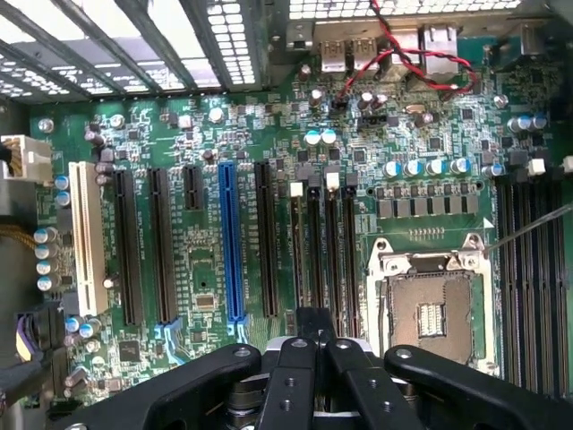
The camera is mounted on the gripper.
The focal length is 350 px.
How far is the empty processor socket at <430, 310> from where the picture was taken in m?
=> 0.212
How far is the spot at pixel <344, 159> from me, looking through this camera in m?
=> 0.211
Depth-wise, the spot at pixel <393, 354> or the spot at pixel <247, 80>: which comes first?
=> spot at pixel <393, 354>
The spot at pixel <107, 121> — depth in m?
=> 0.208
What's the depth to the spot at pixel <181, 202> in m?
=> 0.210
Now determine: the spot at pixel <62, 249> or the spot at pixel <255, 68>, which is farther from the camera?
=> spot at pixel <62, 249>
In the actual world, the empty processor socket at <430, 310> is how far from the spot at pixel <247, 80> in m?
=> 0.171
